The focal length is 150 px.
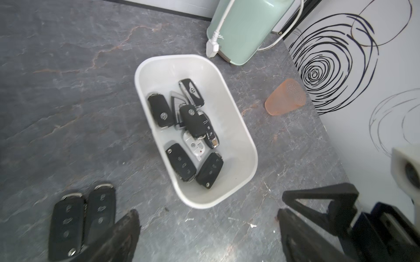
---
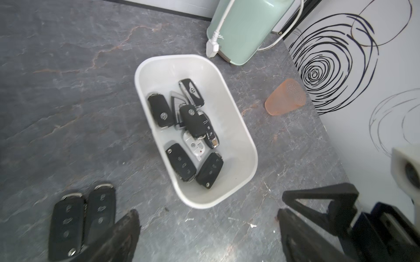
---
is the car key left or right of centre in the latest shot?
left
